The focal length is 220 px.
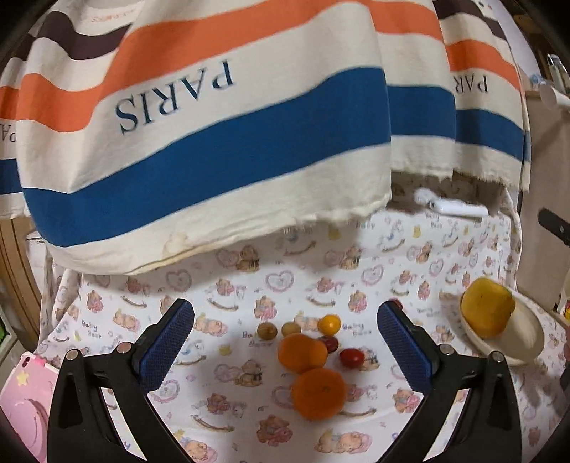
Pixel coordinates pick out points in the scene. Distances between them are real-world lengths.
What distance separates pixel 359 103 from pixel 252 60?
10.6 centimetres

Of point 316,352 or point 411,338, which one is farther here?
point 316,352

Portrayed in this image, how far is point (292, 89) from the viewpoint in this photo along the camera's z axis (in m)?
0.15

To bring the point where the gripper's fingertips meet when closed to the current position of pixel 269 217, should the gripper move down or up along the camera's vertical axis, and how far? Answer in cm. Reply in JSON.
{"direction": "up", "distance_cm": 5.2}

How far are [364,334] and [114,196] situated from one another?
12.89 inches

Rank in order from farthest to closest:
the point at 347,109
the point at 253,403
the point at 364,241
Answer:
1. the point at 364,241
2. the point at 253,403
3. the point at 347,109

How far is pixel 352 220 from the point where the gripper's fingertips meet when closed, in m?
0.07

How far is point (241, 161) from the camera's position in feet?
0.57

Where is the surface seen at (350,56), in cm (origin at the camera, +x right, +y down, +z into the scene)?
(5.0, -13.8, 11.8)

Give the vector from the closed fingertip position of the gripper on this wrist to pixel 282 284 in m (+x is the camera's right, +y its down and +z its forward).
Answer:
(-0.001, 0.024, 0.145)

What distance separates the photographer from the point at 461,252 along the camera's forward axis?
0.30m

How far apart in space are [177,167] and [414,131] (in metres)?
0.25

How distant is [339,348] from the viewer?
0.23 metres

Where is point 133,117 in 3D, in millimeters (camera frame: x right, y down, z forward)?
(-140, -112, 145)

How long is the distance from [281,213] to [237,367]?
0.17 metres

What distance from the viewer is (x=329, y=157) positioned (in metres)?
0.15

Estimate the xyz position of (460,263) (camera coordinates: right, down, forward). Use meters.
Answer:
(0.333, 0.049, 0.310)

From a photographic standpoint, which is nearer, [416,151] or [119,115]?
[119,115]

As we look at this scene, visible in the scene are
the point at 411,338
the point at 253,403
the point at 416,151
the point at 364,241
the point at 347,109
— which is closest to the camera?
the point at 411,338

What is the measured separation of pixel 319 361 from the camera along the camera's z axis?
180 mm

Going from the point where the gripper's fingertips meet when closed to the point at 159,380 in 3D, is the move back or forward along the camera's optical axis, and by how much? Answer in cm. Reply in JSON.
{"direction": "back", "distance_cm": 6.9}

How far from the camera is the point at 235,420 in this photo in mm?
141

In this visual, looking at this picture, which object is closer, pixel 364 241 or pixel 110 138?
pixel 110 138

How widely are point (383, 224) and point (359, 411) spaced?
221mm

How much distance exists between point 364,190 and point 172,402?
25.5 cm

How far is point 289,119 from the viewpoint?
0.16 m

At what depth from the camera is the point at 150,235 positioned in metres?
0.18
